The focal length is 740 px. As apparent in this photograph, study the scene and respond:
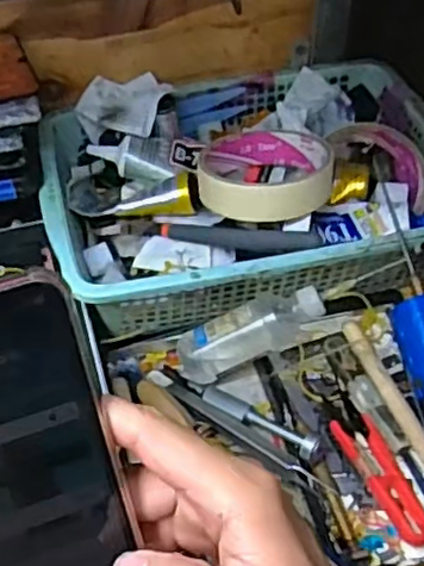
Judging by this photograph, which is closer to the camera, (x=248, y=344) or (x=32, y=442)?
(x=32, y=442)

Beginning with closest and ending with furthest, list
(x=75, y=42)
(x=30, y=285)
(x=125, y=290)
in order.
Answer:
(x=30, y=285) → (x=125, y=290) → (x=75, y=42)

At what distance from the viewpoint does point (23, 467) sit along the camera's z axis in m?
0.256

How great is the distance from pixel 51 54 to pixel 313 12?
0.185 m

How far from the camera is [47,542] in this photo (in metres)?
0.263

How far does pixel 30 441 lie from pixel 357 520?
222 mm

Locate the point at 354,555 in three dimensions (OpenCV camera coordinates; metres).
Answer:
(0.074, 0.143, 0.382)

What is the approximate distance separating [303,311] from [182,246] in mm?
99

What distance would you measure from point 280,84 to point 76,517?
0.396 metres

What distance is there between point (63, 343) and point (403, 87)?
0.387 meters

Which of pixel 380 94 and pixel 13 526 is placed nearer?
pixel 13 526

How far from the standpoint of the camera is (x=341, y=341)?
1.552 ft

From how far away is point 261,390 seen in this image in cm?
46.2

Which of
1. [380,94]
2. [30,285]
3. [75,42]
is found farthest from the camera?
[380,94]

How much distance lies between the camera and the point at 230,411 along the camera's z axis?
1.447 feet

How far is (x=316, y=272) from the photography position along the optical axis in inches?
18.65

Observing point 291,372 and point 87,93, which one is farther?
point 87,93

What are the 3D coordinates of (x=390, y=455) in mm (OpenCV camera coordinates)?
(102, 100, 429)

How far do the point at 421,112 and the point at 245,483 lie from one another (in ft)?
1.172

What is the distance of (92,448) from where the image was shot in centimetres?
26.3

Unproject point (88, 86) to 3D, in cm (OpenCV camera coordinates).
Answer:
(-8.9, -14.0, 53.7)

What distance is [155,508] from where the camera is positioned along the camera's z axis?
0.931 feet

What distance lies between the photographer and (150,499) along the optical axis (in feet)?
0.930
